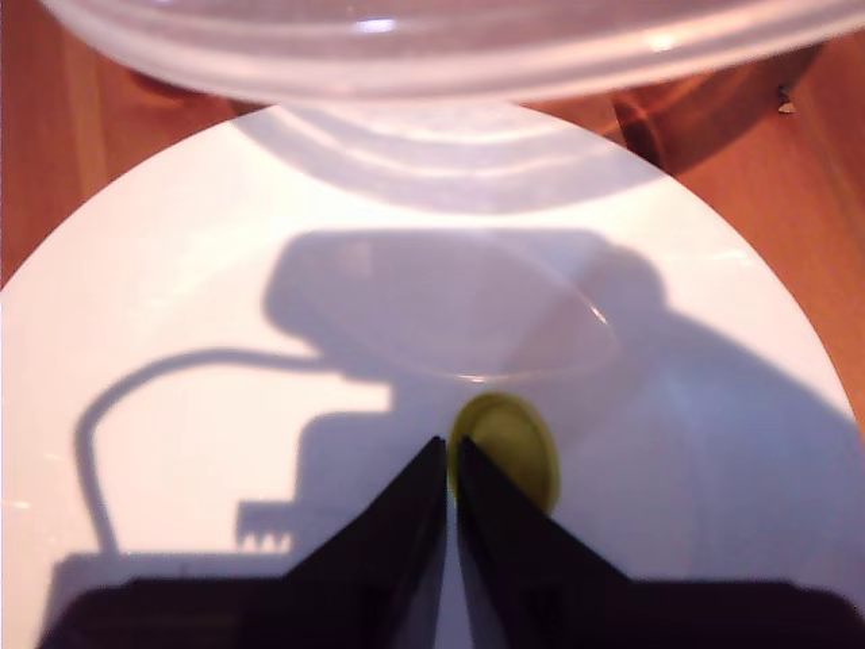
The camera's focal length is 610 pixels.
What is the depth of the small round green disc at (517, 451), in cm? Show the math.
Physical span ≈ 2.5 cm
Edges: (450, 438), (556, 459)
Apparent span = √((556 − 450)² + (459 − 438)²) = 108 px
Distance from the camera = focal length × physical span / apparent span = 610 × 2.5 / 108 = 14.1 cm
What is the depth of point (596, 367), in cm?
14.6
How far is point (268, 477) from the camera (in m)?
0.145
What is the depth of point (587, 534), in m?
0.138
